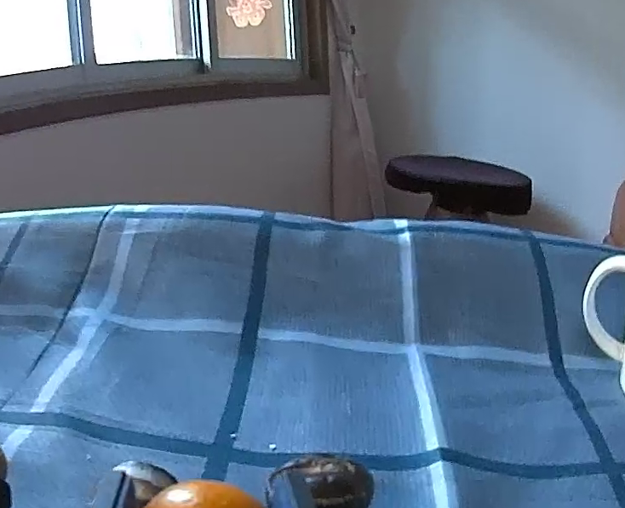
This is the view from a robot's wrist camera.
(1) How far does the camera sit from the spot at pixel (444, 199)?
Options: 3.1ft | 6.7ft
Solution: 6.7ft
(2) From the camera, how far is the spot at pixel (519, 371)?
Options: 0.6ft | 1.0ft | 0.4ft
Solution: 1.0ft
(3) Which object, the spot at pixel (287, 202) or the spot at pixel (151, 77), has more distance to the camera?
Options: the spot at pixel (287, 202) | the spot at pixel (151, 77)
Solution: the spot at pixel (287, 202)
